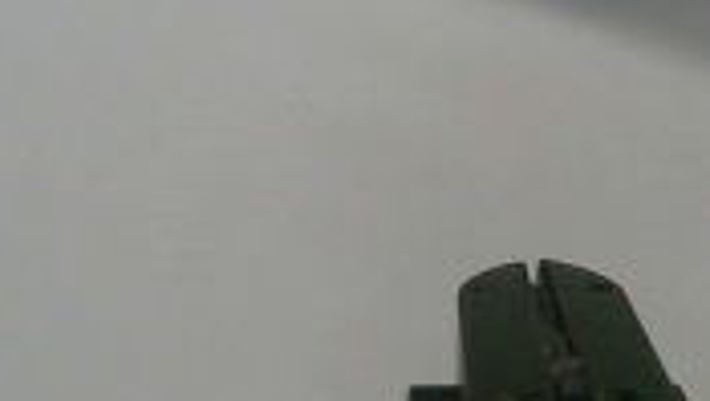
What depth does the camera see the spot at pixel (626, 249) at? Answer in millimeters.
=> 171 millimeters
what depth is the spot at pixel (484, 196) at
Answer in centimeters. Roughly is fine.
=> 18 centimeters
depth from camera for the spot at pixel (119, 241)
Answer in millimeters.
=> 190 millimeters
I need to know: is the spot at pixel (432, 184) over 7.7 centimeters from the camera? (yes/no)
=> Yes
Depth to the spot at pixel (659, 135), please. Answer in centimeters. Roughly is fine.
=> 18 centimeters
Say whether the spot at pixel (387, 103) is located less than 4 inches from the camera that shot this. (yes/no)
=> No
